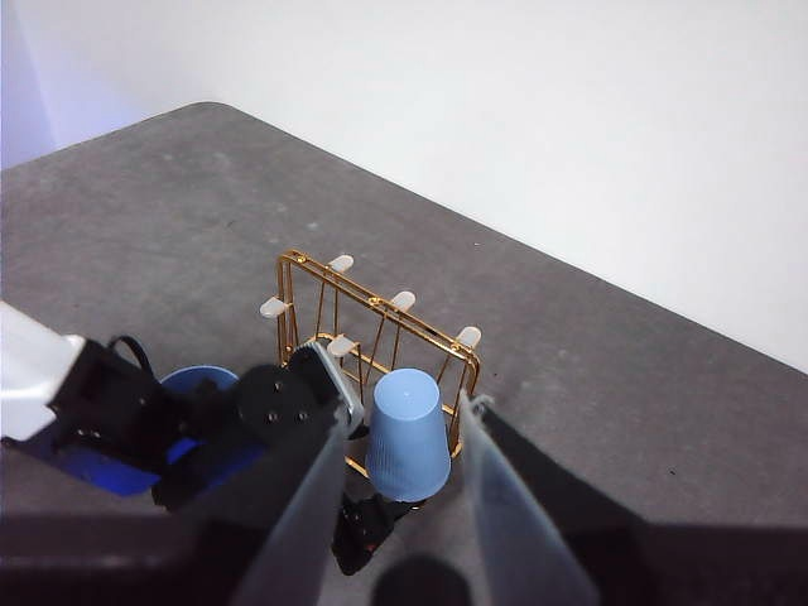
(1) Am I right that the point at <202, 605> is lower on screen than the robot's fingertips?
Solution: Yes.
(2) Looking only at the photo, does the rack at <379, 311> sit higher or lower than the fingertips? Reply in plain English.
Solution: The rack at <379, 311> is higher in the photo.
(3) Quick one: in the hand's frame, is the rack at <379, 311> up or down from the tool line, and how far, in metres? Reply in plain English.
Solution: Move 0.135 metres down.
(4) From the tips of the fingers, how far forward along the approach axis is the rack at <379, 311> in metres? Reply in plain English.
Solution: Looks like 0.392 metres.
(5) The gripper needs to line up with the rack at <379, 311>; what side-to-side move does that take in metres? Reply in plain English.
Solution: 0.033 metres left.
